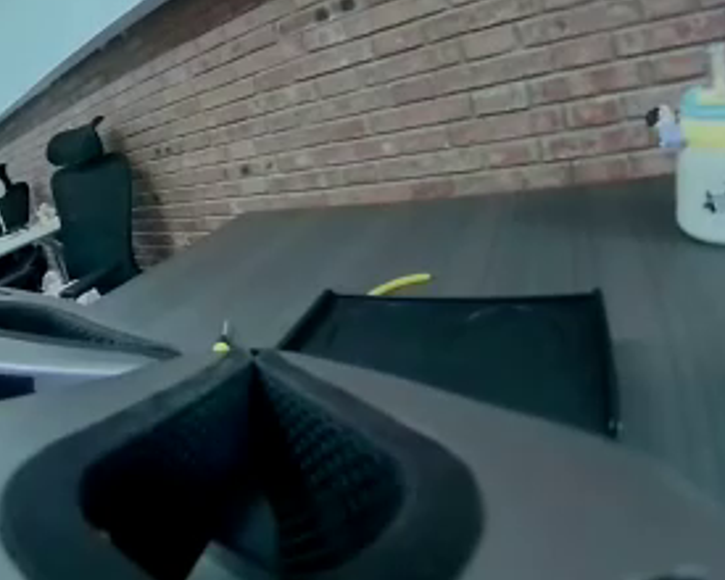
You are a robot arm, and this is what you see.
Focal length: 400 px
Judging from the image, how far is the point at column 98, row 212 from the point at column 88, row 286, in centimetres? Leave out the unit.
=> 31
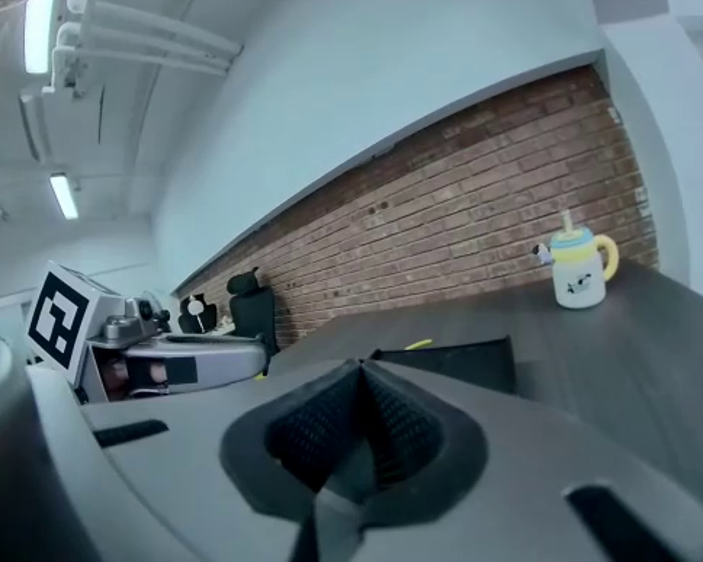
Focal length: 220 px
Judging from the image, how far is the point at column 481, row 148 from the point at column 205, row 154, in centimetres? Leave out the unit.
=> 204
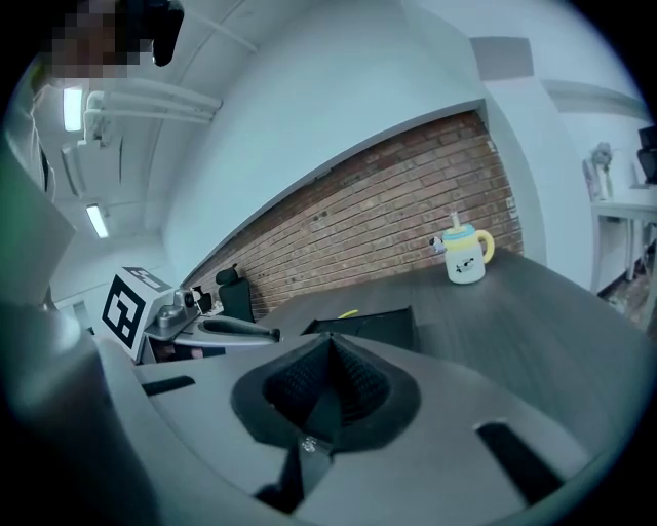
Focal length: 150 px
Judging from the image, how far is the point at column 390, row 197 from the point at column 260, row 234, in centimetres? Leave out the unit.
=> 103
